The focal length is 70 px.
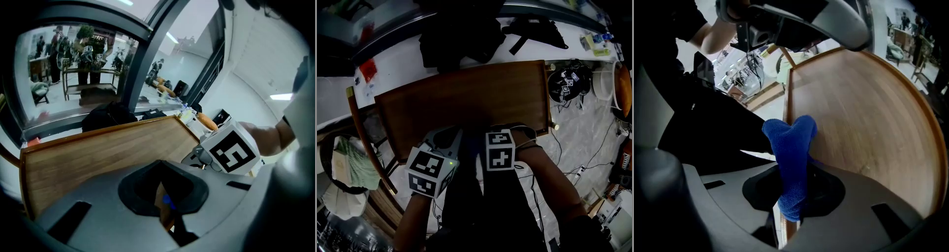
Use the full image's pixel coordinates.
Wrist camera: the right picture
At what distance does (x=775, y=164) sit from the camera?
0.082 metres

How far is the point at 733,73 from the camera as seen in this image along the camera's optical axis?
99.72 inches

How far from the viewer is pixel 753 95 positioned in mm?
1851

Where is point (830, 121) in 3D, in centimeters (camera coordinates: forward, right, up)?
(12.3, 6.3, 0.6)

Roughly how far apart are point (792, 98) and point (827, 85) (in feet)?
0.318

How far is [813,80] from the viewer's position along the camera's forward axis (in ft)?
0.635

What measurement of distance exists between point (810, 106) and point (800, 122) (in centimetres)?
7.3

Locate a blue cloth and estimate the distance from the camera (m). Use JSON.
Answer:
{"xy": [794, 143], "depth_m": 0.084}

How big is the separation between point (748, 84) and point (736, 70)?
1349 millimetres

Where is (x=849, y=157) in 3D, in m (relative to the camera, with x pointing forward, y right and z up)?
(0.086, 0.076, -0.046)

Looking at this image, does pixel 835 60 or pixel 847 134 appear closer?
pixel 847 134

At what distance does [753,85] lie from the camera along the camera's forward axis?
224.7cm

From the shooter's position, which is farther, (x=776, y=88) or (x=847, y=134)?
(x=776, y=88)

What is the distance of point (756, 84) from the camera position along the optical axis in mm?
2159

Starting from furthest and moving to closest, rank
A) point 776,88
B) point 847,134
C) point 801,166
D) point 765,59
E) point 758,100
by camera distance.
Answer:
point 758,100 > point 776,88 > point 765,59 > point 847,134 > point 801,166

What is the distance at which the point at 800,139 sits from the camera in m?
0.088

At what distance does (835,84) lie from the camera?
0.490ft

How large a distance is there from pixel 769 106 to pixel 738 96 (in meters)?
1.494
